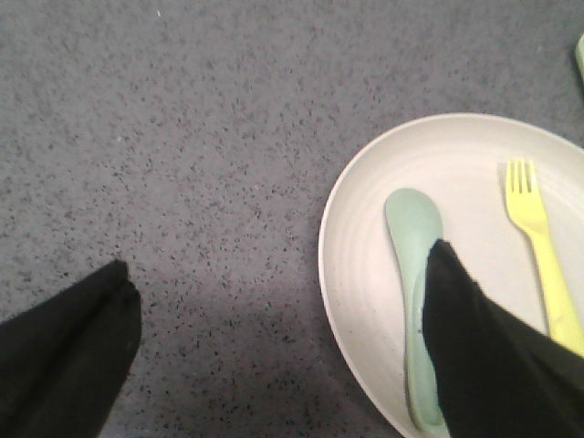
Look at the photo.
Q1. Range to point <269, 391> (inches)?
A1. 9.6 in

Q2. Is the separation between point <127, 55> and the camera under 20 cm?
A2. no

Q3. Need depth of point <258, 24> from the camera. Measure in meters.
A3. 0.376 m

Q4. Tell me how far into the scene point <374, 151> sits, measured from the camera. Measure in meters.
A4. 0.292 m

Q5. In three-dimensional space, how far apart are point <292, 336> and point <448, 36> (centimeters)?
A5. 29.2 cm

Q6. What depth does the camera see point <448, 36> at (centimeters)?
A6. 39.3 cm

